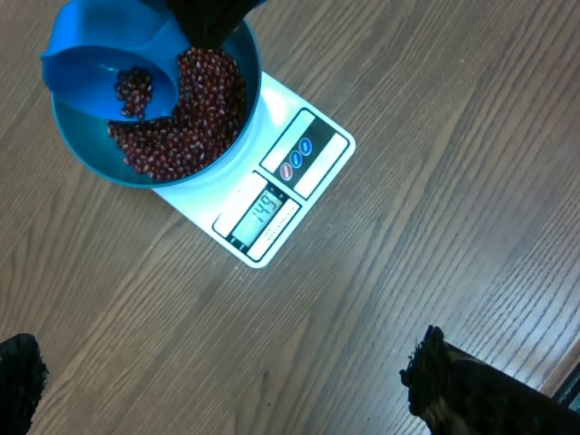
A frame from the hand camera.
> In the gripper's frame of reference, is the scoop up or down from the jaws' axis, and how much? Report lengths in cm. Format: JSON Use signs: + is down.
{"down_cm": -6.8}
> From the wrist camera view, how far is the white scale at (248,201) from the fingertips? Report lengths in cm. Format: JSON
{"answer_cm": 27.5}
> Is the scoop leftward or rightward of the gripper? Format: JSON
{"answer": "left"}
